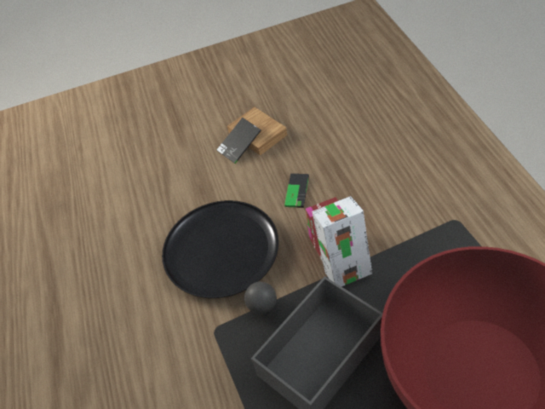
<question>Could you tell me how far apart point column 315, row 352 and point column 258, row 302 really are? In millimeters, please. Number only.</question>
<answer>96</answer>
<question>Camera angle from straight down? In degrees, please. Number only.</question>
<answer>40</answer>
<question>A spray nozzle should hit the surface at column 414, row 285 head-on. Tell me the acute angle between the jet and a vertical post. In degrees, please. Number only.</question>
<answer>78</answer>
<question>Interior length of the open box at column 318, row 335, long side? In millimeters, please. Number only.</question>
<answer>136</answer>
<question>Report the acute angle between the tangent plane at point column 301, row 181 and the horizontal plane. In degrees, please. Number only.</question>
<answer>1</answer>
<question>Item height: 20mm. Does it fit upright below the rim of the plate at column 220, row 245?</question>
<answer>nope</answer>
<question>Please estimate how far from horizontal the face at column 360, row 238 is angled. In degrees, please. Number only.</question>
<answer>78</answer>
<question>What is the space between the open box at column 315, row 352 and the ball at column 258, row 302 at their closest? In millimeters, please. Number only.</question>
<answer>39</answer>
